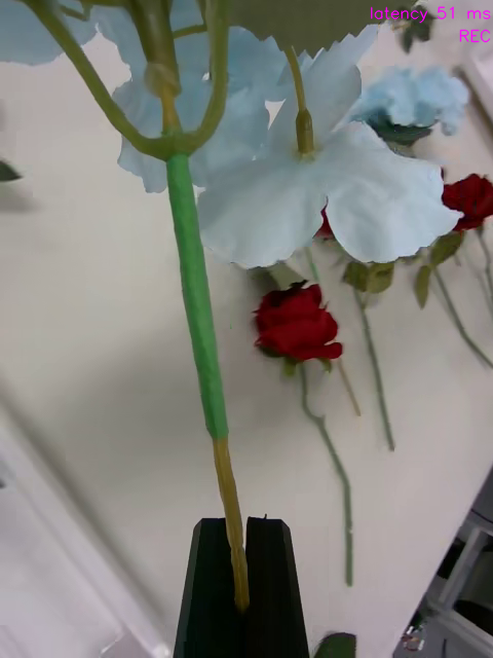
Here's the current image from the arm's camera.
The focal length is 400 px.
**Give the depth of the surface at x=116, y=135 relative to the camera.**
about 38 cm

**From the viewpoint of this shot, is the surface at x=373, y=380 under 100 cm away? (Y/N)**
Y

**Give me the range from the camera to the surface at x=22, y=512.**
about 28 cm

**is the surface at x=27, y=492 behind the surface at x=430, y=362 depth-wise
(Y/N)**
N

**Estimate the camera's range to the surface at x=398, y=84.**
about 49 cm

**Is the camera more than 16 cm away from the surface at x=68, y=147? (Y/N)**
Y

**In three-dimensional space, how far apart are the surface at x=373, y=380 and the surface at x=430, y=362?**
about 11 cm

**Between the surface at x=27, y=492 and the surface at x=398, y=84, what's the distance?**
about 57 cm

